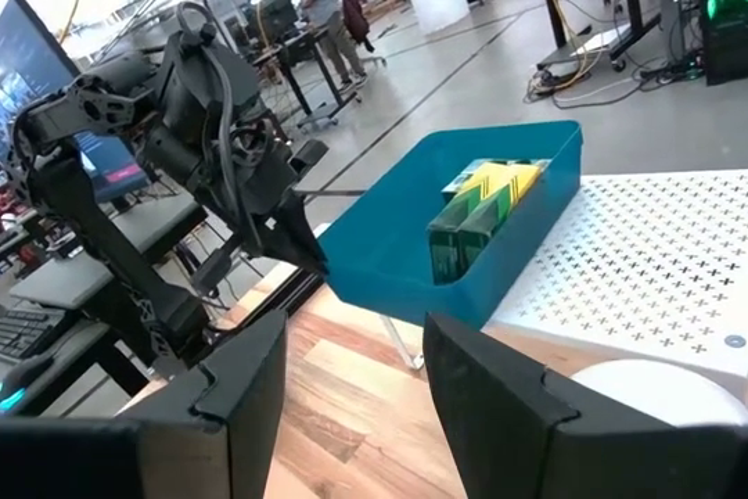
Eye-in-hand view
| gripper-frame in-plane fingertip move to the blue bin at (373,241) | 6 centimeters right; 12 centimeters down |
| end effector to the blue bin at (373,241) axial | 40 centimeters |
